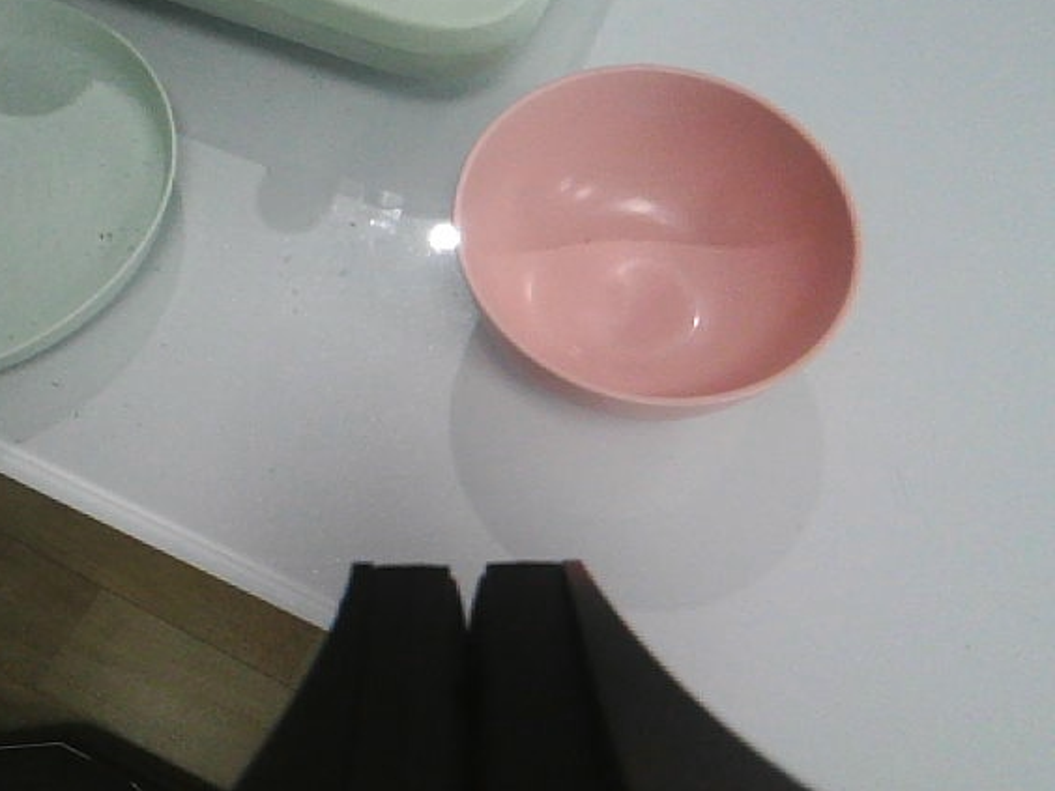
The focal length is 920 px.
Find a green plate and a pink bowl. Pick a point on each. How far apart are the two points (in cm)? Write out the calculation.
Green plate: at (17, 124), depth ~ 38.5 cm
Pink bowl: at (663, 242), depth ~ 36.0 cm
Gap across the image ~ 26.7 cm
Depth gap = 38.5 - 36.0 = 2.5 cm
Straight-line distance = sqrt(gap across the image**2 + depth gap**2) = sqrt(26.7**2 + 2.5**2) = 26.8 cm
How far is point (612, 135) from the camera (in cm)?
34.9
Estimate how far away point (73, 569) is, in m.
1.12
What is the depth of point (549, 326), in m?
0.36
